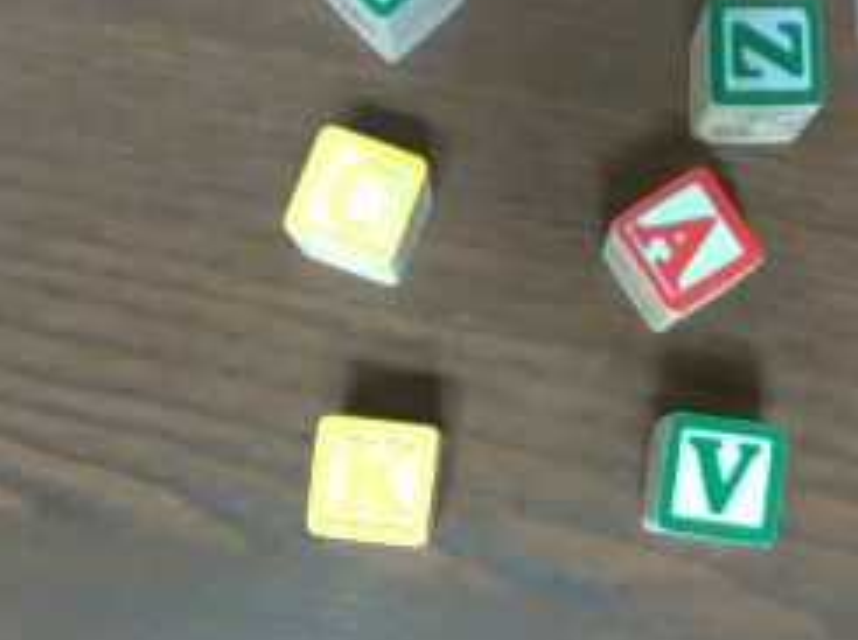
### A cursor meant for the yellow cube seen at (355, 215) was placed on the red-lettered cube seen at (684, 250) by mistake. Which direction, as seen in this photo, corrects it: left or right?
left

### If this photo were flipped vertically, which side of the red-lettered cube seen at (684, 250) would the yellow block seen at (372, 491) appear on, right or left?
left

